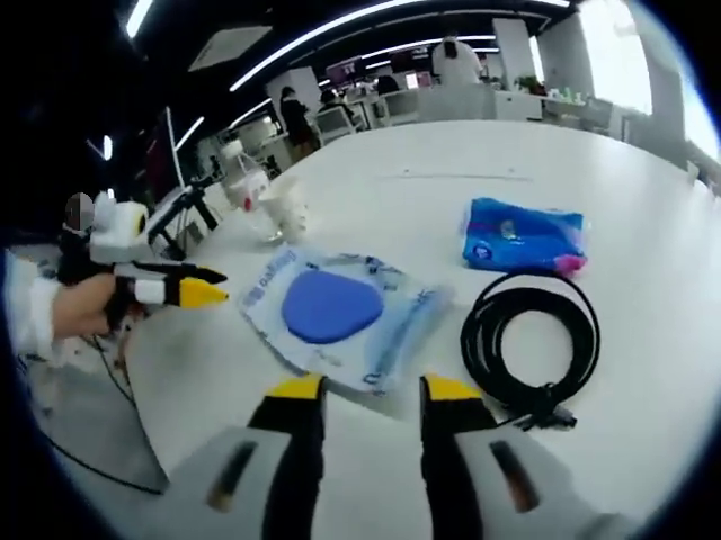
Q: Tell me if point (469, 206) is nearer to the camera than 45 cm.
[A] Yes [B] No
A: [A]
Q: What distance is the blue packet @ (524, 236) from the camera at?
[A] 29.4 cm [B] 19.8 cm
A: [B]
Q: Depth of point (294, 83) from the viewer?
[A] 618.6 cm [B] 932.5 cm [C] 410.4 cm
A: [C]
